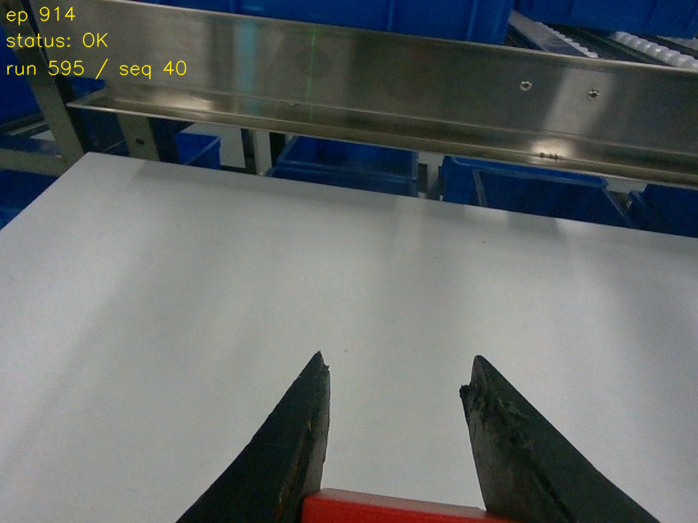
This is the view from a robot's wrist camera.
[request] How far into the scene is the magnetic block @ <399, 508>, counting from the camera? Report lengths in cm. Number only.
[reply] 7.1
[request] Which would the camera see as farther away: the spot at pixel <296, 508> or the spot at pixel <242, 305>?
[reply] spot at pixel <242, 305>
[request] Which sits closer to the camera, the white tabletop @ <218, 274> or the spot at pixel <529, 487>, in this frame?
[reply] spot at pixel <529, 487>
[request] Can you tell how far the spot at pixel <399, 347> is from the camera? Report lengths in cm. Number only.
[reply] 37.4
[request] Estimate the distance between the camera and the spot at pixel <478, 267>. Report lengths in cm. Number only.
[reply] 44.8
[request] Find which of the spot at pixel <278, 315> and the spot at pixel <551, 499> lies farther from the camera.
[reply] spot at pixel <278, 315>
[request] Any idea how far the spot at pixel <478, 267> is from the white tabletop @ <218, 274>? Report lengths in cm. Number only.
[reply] 25.8
